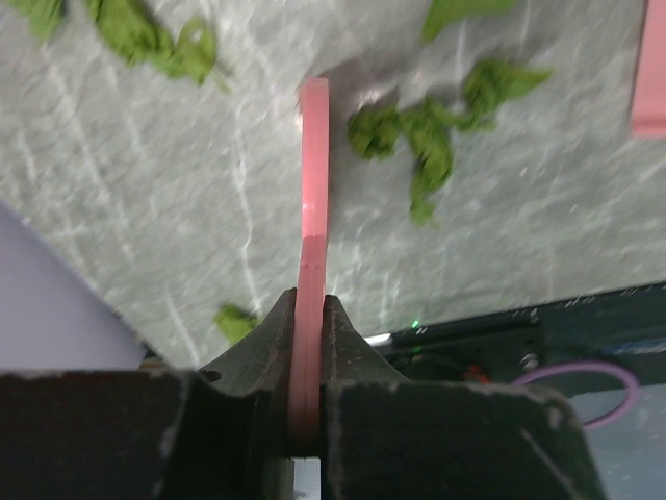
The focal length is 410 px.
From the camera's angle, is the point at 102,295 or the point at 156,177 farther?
the point at 102,295

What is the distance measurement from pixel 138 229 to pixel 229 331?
0.362 ft

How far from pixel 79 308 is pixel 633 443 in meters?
0.56

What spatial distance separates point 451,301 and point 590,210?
114mm

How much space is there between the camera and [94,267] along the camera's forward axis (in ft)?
1.12

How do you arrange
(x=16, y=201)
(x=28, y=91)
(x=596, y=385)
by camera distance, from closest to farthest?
1. (x=28, y=91)
2. (x=16, y=201)
3. (x=596, y=385)

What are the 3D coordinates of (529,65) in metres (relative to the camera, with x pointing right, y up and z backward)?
(0.102, 0.096, -0.207)

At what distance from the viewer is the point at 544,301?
30.7 cm

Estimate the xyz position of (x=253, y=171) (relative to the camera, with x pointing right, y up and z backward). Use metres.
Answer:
(-0.051, 0.053, -0.265)

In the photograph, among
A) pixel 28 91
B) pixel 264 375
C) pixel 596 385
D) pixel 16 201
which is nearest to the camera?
pixel 264 375

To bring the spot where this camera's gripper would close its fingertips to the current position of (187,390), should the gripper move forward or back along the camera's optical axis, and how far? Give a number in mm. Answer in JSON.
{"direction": "back", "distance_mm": 115}

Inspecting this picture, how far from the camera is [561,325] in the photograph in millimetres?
318

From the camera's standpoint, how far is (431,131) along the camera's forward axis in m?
0.23

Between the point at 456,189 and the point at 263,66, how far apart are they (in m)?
0.14

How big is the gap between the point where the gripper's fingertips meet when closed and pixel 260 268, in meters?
0.18

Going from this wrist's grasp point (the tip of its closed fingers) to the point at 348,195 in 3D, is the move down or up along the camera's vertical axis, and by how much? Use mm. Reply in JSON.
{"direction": "up", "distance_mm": 55}

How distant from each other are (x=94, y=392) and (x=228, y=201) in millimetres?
257

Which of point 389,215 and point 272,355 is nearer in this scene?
point 272,355

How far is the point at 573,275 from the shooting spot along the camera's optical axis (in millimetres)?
289

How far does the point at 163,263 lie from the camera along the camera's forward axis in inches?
12.88

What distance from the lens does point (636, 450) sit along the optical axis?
41.3 centimetres

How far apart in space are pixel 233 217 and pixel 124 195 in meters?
0.08

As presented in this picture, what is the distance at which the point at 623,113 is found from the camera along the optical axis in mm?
217

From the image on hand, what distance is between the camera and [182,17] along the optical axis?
0.21 meters

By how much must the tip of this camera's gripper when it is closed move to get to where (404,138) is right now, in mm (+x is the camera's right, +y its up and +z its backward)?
(49, 85, -91)

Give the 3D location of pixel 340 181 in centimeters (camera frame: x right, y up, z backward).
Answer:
(0.6, 4.6, -26.3)

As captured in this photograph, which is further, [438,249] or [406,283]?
[406,283]
